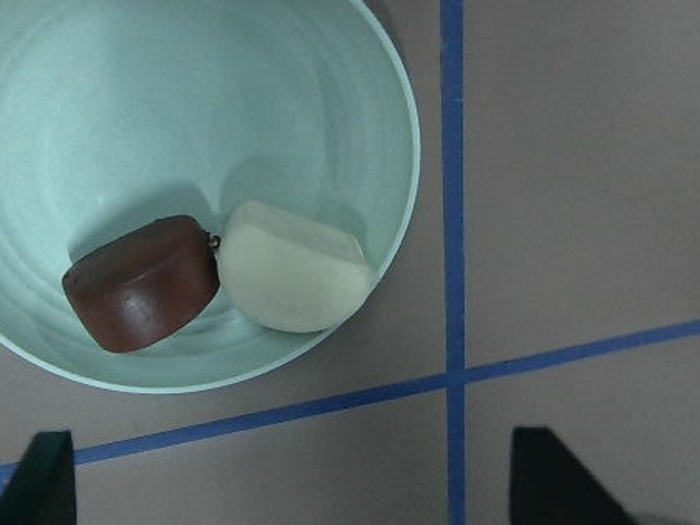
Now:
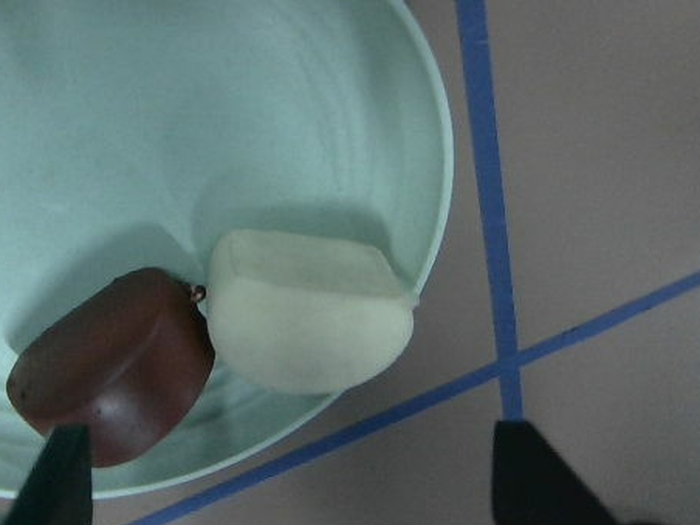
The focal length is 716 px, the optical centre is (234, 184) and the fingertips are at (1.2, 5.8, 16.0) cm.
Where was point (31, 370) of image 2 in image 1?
[83, 267]
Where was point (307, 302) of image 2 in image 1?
[293, 252]
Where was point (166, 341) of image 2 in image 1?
[185, 260]
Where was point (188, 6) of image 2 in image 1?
[248, 29]
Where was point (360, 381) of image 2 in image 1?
[324, 327]
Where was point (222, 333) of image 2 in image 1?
[226, 265]
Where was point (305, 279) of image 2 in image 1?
[295, 236]
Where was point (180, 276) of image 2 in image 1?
[204, 227]
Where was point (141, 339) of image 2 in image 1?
[165, 257]
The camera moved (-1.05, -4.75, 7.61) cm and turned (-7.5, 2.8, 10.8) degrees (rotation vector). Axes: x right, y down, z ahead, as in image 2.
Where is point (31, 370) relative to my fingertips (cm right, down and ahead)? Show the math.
Match in image 1: (83, 267)
Lens distortion: small
Corrected for the turn = (83, 267) rotated by (7.5, -2.8, -10.8) degrees = (57, 204)
Disparity in y = 204 - 370 = -166 px
Pixels from centre = 204 - 184 = 20 px
Depth = (focal length * move down - pixels from centre * move ahead) / disparity = (716 * (-4.75) - 20 * 7.61) / (-166) = (-3401 - 152.2) / (-166) = -3553.2 / (-166) = 21.4 cm
Right of the camera = (x - centre x) * depth / focal length = (31 - 234) * 21.4 / 716 = -6.1 cm
Down from the camera = (y - centre y) * depth / focal length = (370 - 184) * 21.4 / 716 = 5.6 cm
Offset = (right, down, depth) - fingertips = (-6.1, 5.6, 21.4) - (1.2, 5.8, 16.0) = (-7.3, -0.2, 5.4) cm
Would the fingertips close on that exact spot? no
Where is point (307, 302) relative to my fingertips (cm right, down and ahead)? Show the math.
Match in image 1: (293, 252)
Lens distortion: small
Corrected for the turn = (293, 252) rotated by (7.5, -2.8, -10.8) degrees = (261, 150)
Disparity in y = 150 - 302 = -152 px
Pixels from centre = 150 - 184 = -34 px
Depth = (focal length * move down - pixels from centre * move ahead) / disparity = (716 * (-4.75) - (-34) * 7.61) / (-152) = (-3401 - (-258.74)) / (-152) = -3142.26 / (-152) = 20.7 cm
Right of the camera = (x - centre x) * depth / focal length = (307 - 234) * 20.7 / 716 = 2.1 cm
Down from the camera = (y - centre y) * depth / focal length = (302 - 184) * 20.7 / 716 = 3.4 cm
Offset = (right, down, depth) - fingertips = (2.1, 3.4, 20.7) - (1.2, 5.8, 16.0) = (0.9, -2.4, 4.7) cm
Would the fingertips close on that exact spot? no
